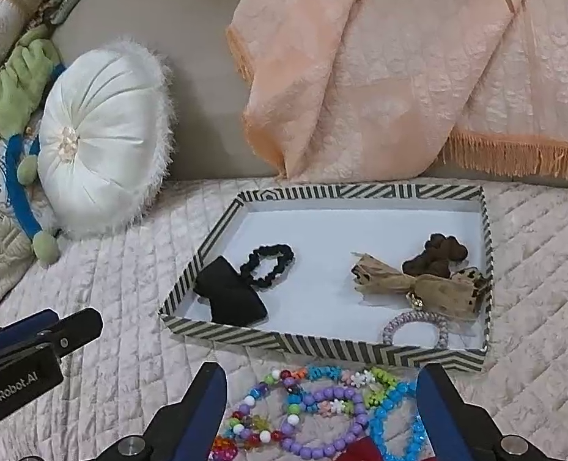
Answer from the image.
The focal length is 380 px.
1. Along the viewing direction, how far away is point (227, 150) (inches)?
27.3 in.
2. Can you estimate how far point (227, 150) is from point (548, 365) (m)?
0.612 m.
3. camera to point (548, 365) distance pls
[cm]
24.2 cm.
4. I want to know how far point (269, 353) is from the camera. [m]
0.348 m.
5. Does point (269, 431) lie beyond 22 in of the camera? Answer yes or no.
No.
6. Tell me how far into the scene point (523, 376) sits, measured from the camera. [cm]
24.5 cm.
